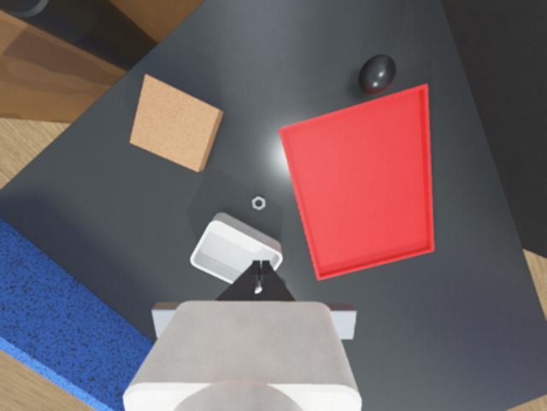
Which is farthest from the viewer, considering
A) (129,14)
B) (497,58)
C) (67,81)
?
(497,58)

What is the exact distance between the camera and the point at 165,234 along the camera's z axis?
1.112 ft

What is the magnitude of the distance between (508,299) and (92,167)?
2.589 ft

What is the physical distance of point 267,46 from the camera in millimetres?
261

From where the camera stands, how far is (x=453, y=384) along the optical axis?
0.48 metres

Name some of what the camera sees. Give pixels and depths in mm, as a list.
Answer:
- nut [258,205]: 322 mm
- ball [377,74]: 238 mm
- tray [364,182]: 317 mm
- box [174,124]: 262 mm

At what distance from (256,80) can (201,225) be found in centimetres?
23.4

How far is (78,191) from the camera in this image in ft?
1.03

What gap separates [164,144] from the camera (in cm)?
26.9

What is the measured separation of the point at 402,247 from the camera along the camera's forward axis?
1.162 ft

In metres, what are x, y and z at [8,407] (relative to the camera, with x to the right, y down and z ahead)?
(-1.826, 1.390, 1.382)

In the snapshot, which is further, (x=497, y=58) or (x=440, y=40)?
(x=497, y=58)

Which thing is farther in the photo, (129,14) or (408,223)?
(129,14)

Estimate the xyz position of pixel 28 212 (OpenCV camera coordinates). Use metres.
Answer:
(-0.393, 0.012, 0.322)

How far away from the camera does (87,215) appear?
0.33m

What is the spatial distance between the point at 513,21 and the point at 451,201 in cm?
47.2

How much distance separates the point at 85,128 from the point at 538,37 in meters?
0.87

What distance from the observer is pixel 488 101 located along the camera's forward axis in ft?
1.90
